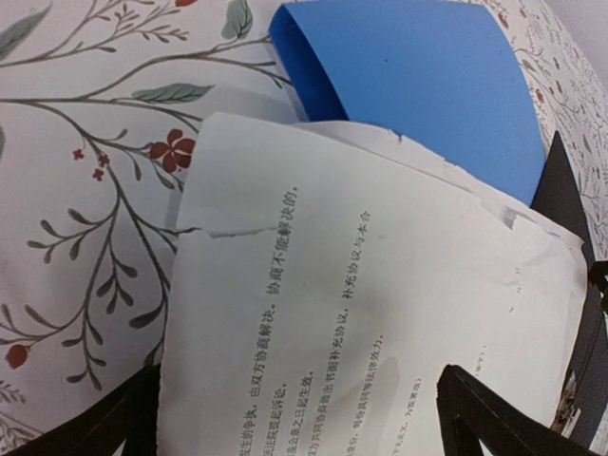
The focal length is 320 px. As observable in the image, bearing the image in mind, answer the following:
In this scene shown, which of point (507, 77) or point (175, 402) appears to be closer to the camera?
point (175, 402)

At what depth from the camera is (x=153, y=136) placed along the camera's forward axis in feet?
0.33

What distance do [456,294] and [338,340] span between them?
0.06 m

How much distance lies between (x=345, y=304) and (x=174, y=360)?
0.06m

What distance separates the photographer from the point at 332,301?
4.02 inches

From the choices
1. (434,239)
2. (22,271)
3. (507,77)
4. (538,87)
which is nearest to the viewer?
(22,271)

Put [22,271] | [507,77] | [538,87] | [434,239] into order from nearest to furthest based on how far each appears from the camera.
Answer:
[22,271]
[434,239]
[507,77]
[538,87]

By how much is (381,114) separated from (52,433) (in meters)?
0.14

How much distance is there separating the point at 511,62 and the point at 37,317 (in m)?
0.28

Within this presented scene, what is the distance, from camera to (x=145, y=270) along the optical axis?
3.85 inches

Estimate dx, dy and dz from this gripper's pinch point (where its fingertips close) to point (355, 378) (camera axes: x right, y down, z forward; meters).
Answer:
(0.019, 0.004, 0.013)

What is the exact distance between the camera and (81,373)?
8.5cm

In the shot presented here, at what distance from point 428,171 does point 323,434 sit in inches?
4.25

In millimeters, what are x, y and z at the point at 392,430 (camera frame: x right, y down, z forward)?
(39, 87, 114)

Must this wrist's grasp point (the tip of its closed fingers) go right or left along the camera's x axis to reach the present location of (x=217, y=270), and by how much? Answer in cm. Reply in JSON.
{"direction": "left", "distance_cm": 2.4}

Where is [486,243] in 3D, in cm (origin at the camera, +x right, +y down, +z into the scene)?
(8.7, 0.9, 13.5)

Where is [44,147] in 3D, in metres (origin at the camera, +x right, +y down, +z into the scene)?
(-0.089, -0.026, 0.085)

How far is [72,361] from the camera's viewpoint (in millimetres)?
84

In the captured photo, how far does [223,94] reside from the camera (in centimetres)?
11.2

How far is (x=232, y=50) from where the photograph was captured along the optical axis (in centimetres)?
11.4

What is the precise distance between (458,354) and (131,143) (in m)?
0.16

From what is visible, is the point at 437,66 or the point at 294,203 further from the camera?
the point at 437,66

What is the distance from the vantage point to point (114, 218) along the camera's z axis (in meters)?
0.10

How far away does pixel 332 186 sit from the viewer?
0.10 metres

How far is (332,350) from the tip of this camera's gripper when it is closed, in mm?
16

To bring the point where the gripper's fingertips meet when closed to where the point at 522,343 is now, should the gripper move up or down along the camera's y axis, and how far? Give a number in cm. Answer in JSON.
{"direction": "down", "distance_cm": 2.0}
